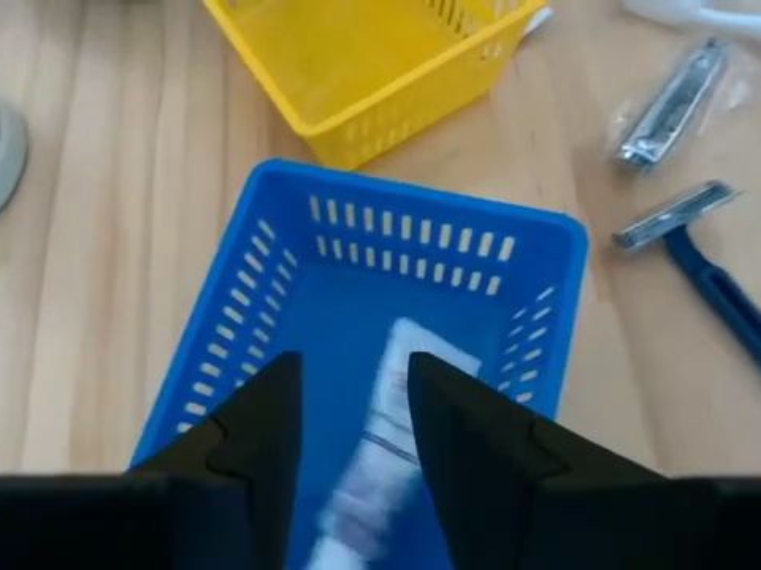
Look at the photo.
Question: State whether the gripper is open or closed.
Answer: Open

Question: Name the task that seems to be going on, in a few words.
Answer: Sorting small items into baskets

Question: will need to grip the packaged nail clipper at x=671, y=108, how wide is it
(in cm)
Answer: 3.1 cm

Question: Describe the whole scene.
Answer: Two dark gripper fingers hover over a blue plastic basket holding a long, pale item, on a light wooden surface. A yellow basket sits behind it, and to the right are a nail clipper in clear packaging and a razor with a dark blue handle. Parts of other whitish objects show at the left edge and the top right corner.

